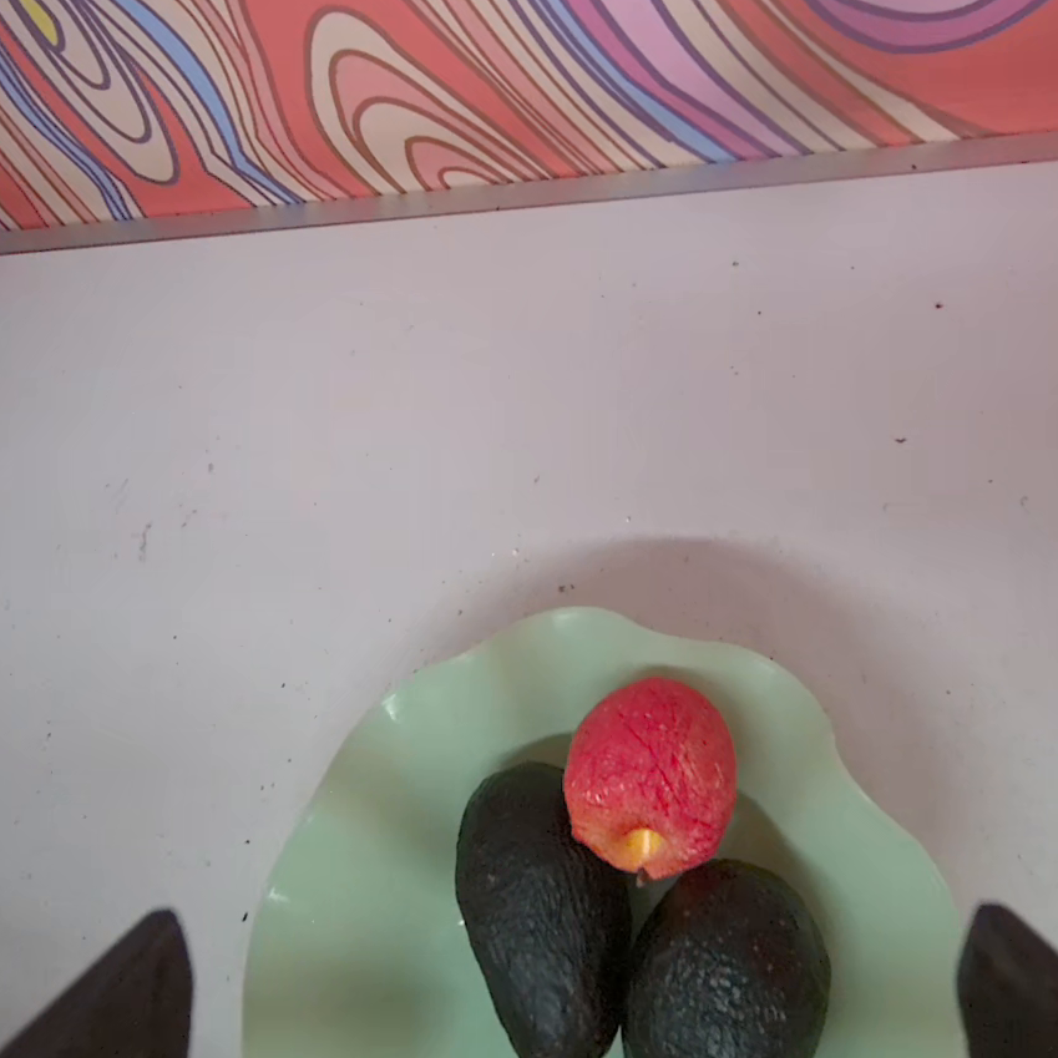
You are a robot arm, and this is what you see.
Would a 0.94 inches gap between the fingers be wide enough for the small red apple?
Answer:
No
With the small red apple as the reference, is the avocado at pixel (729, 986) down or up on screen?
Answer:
Down
